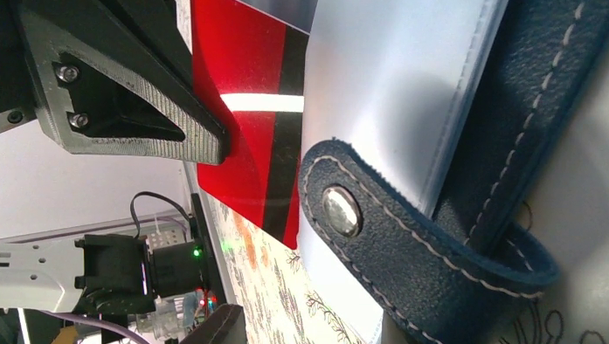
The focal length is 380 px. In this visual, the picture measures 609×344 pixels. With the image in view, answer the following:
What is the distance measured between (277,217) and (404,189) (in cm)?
7.7

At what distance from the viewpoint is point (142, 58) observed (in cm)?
13.0

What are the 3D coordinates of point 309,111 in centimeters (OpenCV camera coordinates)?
(0.2, -1.7, 10.4)

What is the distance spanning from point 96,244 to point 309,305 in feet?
1.119

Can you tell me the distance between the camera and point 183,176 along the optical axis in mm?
670

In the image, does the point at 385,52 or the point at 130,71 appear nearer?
the point at 385,52

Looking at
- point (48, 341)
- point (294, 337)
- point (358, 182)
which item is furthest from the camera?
point (48, 341)

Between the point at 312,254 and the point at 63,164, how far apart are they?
26.90 inches

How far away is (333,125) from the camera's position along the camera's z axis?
3.65 inches

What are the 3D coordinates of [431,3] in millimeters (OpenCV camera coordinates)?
(20, -27, 61)

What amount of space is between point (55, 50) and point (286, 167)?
0.089 metres

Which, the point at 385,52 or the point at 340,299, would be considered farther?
the point at 340,299

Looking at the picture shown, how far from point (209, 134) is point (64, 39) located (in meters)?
0.057

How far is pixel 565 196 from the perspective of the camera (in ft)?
0.174

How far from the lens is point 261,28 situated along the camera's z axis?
4.14 inches

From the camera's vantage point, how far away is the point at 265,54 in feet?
0.357

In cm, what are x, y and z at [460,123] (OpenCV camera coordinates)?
(2.5, -0.8, 6.1)

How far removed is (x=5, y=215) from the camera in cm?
67.5

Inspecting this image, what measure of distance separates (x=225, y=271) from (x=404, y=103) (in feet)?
1.215

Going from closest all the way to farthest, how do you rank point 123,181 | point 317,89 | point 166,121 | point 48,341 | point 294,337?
point 317,89 → point 166,121 → point 294,337 → point 123,181 → point 48,341

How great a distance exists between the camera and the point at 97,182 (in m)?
0.703

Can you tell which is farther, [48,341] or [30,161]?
[48,341]

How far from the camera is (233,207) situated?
0.506ft
